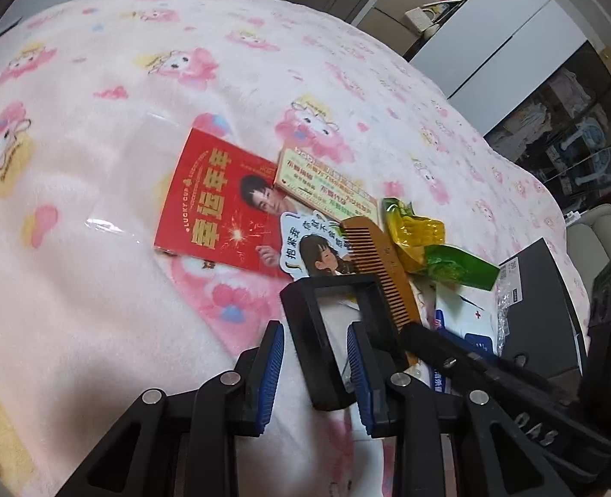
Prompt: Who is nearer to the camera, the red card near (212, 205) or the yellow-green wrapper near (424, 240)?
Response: The red card

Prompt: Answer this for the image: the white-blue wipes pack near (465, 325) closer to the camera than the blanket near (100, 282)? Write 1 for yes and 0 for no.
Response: 0

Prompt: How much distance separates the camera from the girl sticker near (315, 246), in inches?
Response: 6.8 in

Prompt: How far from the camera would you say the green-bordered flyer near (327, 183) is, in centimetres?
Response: 20.9 cm

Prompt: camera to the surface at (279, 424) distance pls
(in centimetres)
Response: 9.5 cm

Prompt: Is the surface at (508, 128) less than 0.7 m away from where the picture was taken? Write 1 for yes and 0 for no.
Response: 0

